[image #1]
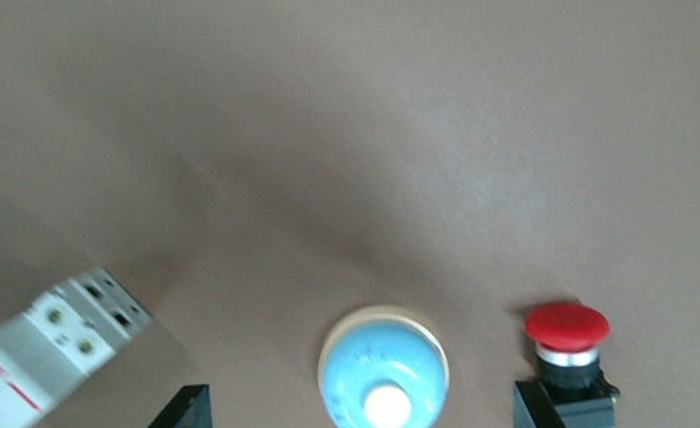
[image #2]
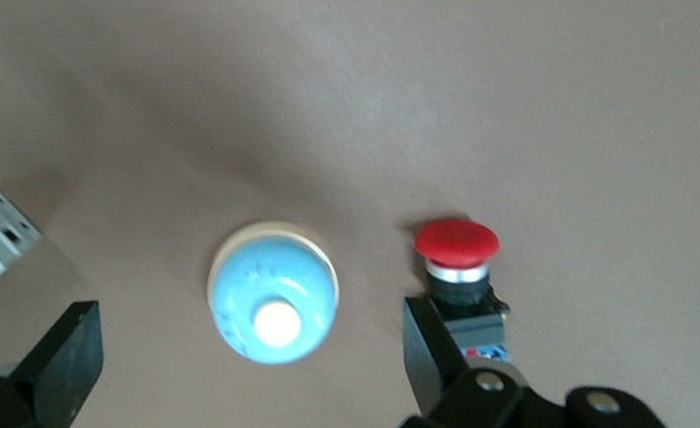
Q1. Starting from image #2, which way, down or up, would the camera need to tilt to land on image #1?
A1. up

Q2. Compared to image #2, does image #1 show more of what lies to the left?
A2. yes

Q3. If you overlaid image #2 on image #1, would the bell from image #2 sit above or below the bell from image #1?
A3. above

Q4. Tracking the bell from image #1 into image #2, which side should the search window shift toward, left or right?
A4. left

